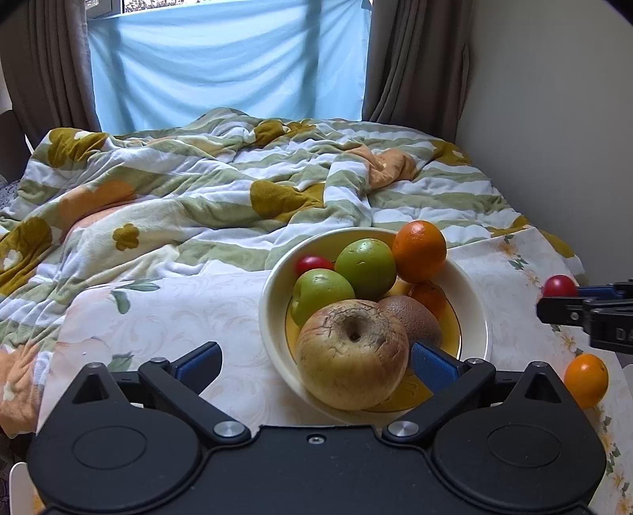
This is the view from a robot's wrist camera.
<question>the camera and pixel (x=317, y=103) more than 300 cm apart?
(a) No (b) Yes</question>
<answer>(a) No</answer>
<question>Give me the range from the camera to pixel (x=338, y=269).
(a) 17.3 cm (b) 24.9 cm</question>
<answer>(b) 24.9 cm</answer>
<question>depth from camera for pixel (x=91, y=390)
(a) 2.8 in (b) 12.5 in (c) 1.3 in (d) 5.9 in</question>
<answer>(a) 2.8 in</answer>
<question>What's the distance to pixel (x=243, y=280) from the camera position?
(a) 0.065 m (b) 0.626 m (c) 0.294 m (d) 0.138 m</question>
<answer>(c) 0.294 m</answer>
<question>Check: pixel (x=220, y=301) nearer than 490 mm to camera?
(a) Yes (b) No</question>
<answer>(a) Yes</answer>
